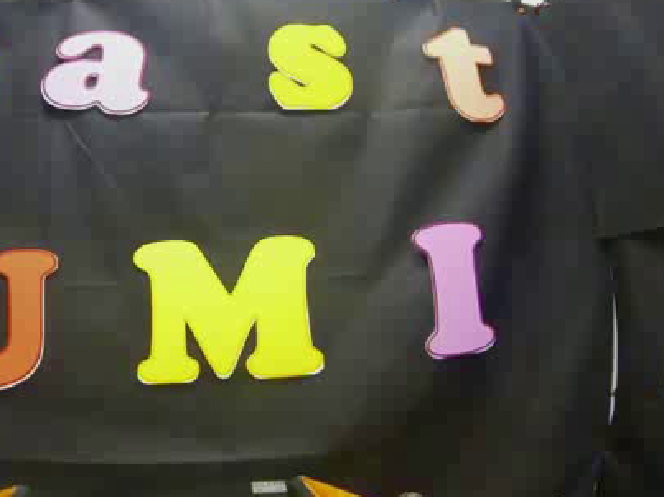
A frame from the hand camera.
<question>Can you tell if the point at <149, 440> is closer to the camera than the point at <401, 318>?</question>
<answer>yes</answer>
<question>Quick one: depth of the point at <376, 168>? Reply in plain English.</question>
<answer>Around 40.3 in.</answer>
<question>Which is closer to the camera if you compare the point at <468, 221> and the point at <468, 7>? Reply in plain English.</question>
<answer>The point at <468, 221> is nearer the lens.</answer>
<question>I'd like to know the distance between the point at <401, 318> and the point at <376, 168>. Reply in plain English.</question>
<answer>~12.8 in</answer>
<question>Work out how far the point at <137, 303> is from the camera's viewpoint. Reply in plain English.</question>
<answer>The point at <137, 303> sits about 33.8 in away.</answer>
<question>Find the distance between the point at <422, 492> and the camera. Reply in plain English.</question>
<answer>Somewhere near 35.7 in.</answer>
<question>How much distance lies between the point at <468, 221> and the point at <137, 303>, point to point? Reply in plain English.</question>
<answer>Somewhere around 25.8 in.</answer>
